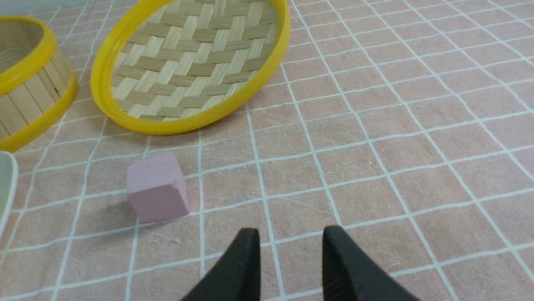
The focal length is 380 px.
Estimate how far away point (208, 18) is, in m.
0.442
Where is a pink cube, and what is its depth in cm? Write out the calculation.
Position in the image: (156, 188)
Endpoints: (148, 158), (164, 220)
Apparent size = √((164 − 148)² + (220 − 158)²) = 64 px
Real size ≈ 4.8 cm
Distance = focal length × real size / apparent size = 380 × 4.8 / 64 = 28.5 cm
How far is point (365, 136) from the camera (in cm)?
32.7
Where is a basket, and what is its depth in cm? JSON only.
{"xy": [38, 76], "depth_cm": 37.8}
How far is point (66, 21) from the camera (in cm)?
61.6
